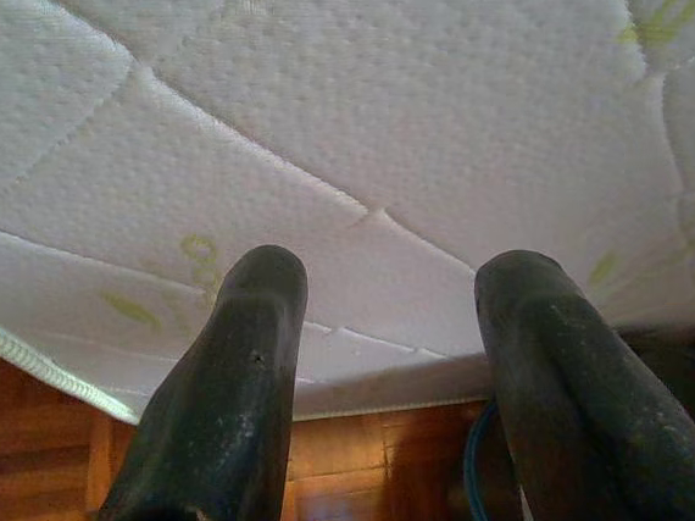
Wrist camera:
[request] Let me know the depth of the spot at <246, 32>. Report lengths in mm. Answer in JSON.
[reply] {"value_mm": 130}
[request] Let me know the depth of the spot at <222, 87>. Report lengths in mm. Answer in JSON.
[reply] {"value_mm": 145}
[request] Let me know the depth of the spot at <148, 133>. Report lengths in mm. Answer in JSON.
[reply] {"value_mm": 159}
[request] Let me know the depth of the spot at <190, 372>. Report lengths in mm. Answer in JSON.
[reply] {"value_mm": 65}
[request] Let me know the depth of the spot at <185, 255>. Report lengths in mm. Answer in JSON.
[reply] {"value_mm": 226}
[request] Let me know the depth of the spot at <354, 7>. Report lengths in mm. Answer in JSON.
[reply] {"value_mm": 127}
